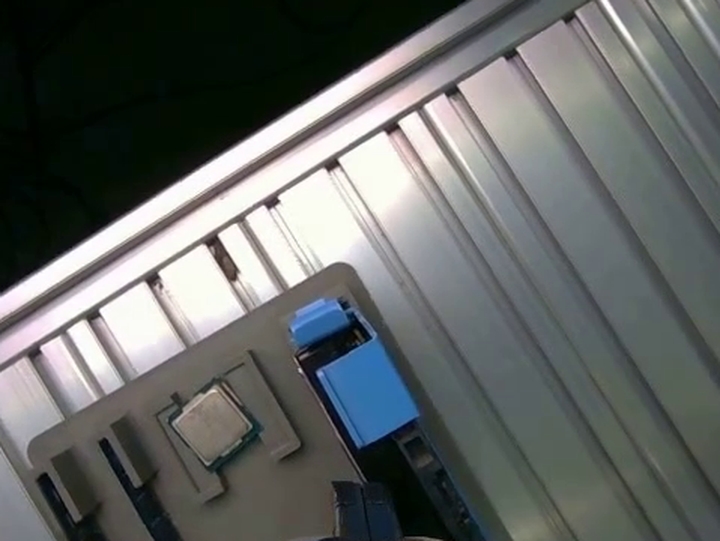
The camera's distance to the spot at x=358, y=239 comes out to 33.3 centimeters.
In this image, the depth of the spot at x=370, y=280 is roughly 33.2 centimeters.
Out of the spot at x=167, y=280 and the spot at x=212, y=63, closest to the camera is the spot at x=167, y=280.
Relative to the camera, the spot at x=444, y=227 sits at a depth of 33.5 centimeters.
The picture puts the spot at x=379, y=122 at a depth of 33.6 centimeters.
